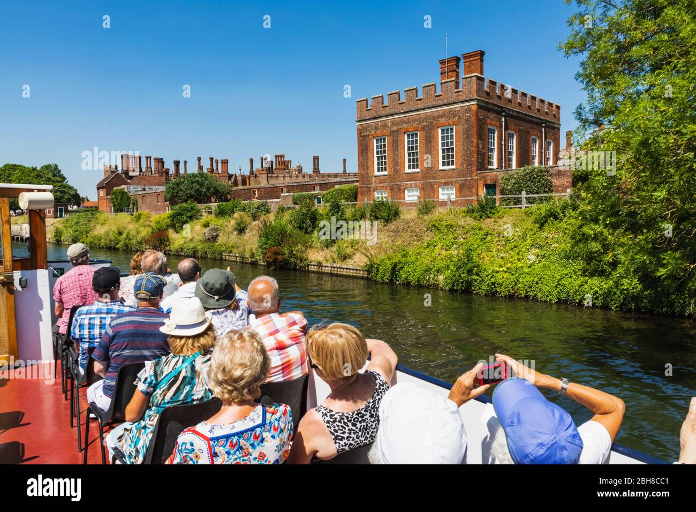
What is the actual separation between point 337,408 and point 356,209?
24437 millimetres

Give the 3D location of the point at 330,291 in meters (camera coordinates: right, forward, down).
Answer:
(-0.75, 20.33, 1.49)

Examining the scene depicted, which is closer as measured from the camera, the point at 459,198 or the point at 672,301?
the point at 672,301

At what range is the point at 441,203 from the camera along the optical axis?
1040 inches

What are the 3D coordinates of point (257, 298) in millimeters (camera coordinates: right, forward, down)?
(-723, 3867, 339)

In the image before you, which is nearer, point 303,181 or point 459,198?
point 459,198

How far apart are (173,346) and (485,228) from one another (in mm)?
19004

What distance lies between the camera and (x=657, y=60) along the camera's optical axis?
1402 centimetres

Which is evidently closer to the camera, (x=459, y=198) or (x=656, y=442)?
(x=656, y=442)

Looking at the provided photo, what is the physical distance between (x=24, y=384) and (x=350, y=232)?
2120 cm

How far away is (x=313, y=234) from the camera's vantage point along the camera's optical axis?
27984 mm

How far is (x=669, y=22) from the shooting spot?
12.6m

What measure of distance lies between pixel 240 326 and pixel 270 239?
24.9 m

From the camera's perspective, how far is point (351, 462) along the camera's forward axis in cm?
283

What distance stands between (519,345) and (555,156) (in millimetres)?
27281

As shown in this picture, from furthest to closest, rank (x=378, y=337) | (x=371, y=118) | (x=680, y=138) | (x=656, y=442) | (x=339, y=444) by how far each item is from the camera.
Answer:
(x=371, y=118) > (x=378, y=337) > (x=680, y=138) > (x=656, y=442) > (x=339, y=444)

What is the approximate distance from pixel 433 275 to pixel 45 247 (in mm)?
15703

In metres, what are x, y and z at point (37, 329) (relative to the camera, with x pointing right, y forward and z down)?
(-4.06, 6.34, 0.96)

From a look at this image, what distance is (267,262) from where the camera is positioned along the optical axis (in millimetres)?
28188

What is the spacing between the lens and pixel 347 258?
24969mm

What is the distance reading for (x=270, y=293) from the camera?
3881mm

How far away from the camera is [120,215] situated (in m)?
50.9
